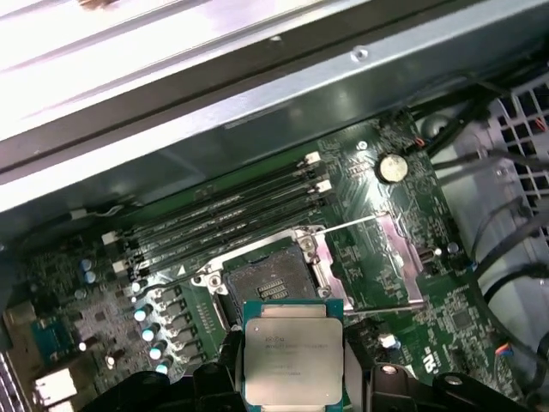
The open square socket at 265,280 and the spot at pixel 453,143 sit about 18.3 centimeters from each other.
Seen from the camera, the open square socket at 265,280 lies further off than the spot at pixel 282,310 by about 9.2 centimeters.
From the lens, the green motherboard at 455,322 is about 24.9 centimeters away.
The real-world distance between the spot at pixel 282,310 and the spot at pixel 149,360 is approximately 14.5 centimeters.
